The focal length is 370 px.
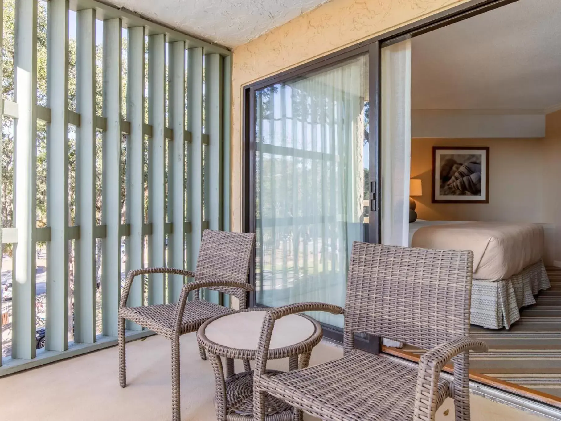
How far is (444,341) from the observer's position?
131cm

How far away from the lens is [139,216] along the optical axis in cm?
279

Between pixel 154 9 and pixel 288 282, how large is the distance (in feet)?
7.45

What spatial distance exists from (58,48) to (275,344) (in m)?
2.35

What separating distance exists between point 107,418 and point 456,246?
2665 mm

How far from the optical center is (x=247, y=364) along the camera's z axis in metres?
2.09

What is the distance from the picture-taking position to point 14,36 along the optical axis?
2314 mm

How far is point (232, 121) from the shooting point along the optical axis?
3.33m

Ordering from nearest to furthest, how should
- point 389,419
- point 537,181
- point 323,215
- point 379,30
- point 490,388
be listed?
point 389,419
point 490,388
point 379,30
point 323,215
point 537,181

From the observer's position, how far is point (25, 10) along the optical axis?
2267 mm

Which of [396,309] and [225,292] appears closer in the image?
[396,309]

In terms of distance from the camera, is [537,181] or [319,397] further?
[537,181]

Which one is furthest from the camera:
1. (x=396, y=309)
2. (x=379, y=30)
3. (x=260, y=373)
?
(x=379, y=30)

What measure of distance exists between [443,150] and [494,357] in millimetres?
4511

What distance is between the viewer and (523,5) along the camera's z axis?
2.60 metres

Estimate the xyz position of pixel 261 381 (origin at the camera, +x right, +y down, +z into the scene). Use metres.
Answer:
(-0.06, 0.57, 1.23)

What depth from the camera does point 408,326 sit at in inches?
56.5

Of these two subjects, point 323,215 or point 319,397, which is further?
point 323,215

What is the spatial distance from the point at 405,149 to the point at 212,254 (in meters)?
1.39

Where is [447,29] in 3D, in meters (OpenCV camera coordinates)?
(1.34, -1.46, 2.95)

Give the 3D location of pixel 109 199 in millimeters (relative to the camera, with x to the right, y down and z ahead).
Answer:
(-1248, -79, 2677)

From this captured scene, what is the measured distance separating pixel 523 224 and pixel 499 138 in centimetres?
242

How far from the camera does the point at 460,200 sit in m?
6.12
